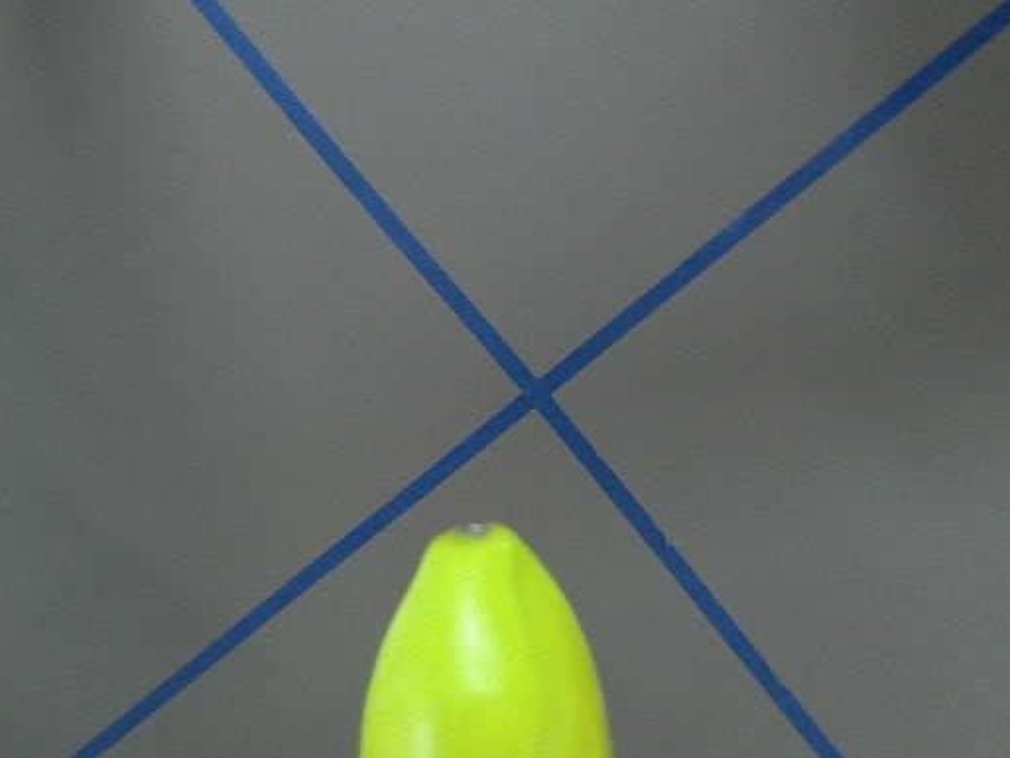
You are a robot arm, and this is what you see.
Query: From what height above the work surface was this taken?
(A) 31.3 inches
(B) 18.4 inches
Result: (B)
